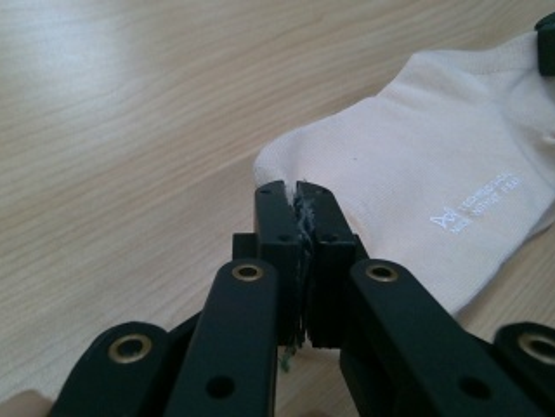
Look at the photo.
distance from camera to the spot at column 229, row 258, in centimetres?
It's roughly 16.0 cm from the lens.
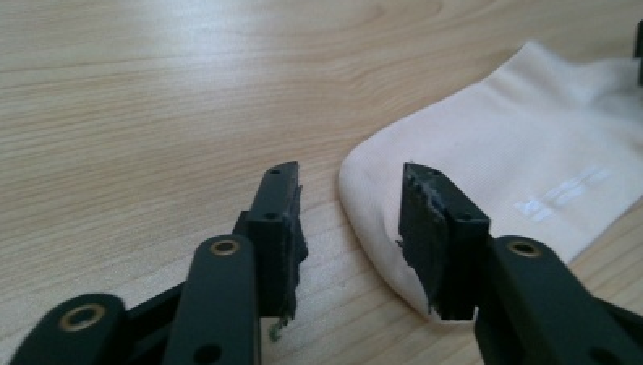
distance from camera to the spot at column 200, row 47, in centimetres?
It's roughly 15.2 cm from the lens.
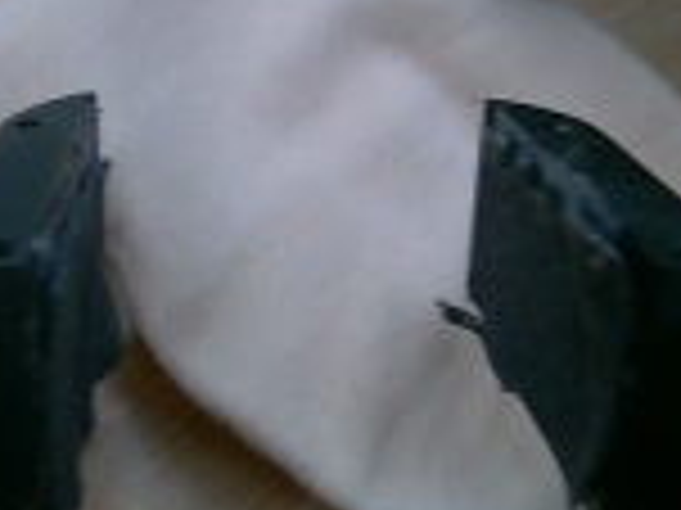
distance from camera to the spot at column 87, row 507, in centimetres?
It's roughly 11.0 cm from the lens.
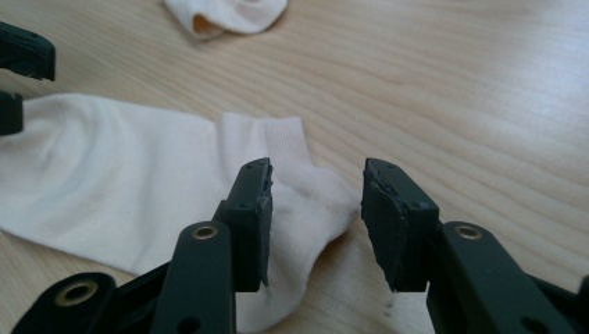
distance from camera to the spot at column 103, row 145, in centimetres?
It's roughly 15.7 cm from the lens.
